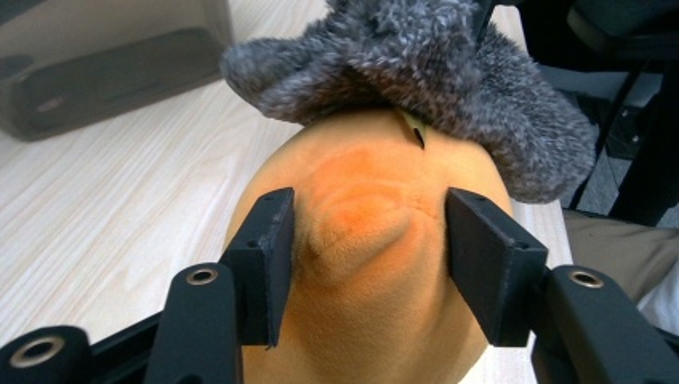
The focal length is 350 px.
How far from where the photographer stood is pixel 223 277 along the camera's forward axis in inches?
2.57

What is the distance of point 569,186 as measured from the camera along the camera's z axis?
0.504 feet

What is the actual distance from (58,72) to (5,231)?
0.116m

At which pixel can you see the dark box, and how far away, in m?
[103,72], 0.267 m

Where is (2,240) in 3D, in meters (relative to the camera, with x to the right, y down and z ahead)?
(-0.215, 0.031, 0.221)

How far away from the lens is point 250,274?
0.071 metres

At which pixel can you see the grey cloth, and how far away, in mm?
[417,64], 106 mm

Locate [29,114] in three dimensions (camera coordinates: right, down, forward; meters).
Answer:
(-0.235, -0.059, 0.262)

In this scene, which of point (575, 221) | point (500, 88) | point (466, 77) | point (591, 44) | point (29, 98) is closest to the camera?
point (466, 77)

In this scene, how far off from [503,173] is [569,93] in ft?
4.960

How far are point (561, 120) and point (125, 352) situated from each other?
169 millimetres

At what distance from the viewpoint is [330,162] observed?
10.3cm

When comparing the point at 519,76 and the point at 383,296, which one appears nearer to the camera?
the point at 383,296

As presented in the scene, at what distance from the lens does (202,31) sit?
28.8 cm

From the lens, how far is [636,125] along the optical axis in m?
1.223

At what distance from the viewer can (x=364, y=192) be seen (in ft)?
0.320

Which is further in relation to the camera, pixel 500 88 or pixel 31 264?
pixel 31 264

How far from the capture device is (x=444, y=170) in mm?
101

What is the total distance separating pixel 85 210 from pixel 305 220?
21.6 cm
